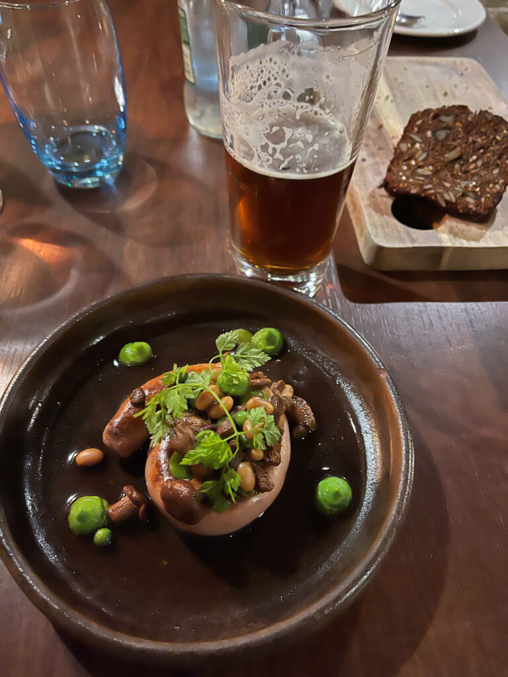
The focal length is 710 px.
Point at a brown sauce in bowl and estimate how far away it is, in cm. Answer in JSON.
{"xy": [165, 555], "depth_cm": 31.6}
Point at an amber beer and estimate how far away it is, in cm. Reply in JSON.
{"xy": [284, 214], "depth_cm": 39.8}
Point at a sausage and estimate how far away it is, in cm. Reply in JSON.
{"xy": [202, 510], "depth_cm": 31.1}
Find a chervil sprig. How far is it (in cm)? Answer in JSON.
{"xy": [209, 440], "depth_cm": 30.5}
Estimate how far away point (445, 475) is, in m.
0.37
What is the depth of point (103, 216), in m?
0.51
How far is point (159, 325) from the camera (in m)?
0.40
